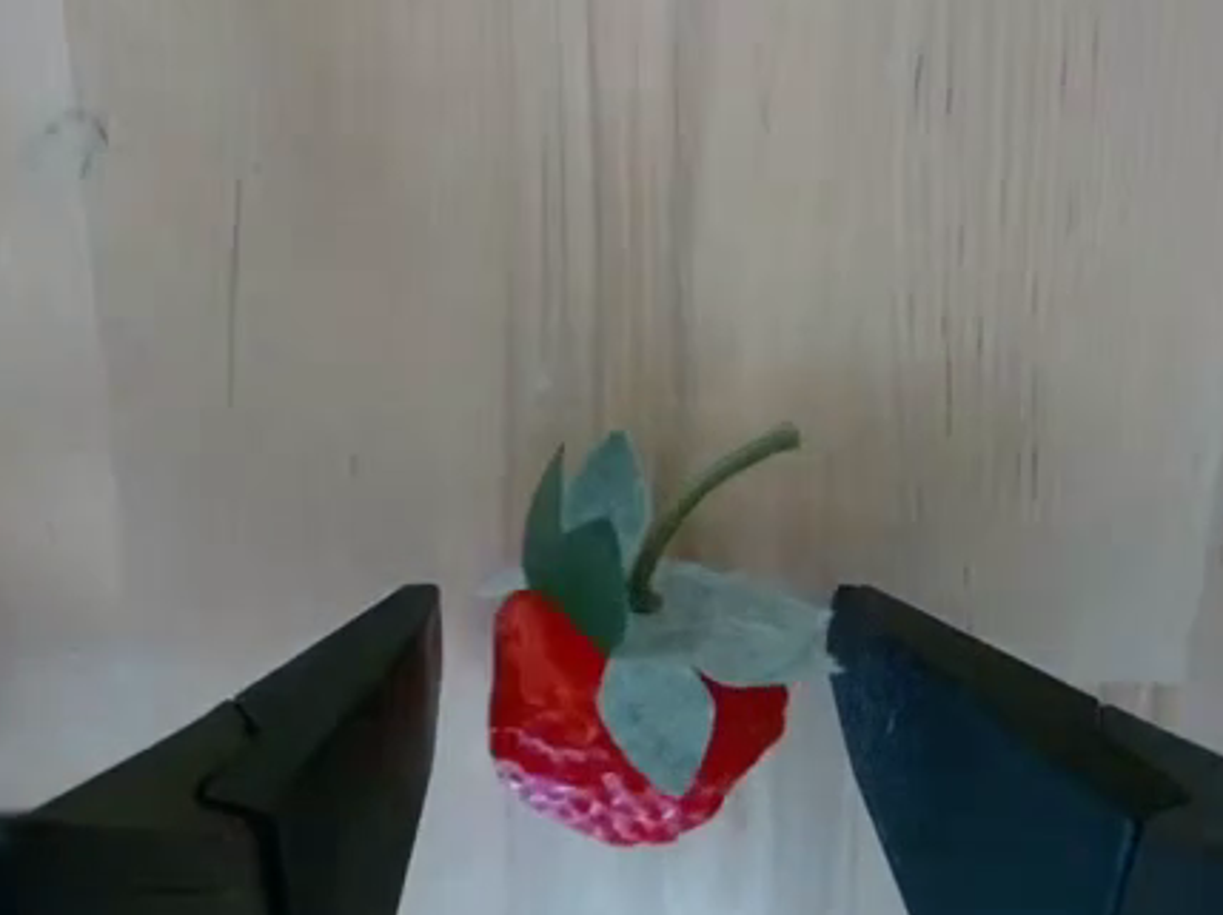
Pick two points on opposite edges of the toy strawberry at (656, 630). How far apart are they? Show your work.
Physical span ≈ 3.8 cm
Edges: (650, 507), (668, 842)
Apparent span = sqrt((668 - 650)^2 + (842 - 507)^2) = 335 px
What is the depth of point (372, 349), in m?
0.110
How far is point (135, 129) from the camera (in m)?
0.104
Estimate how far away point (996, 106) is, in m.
0.105
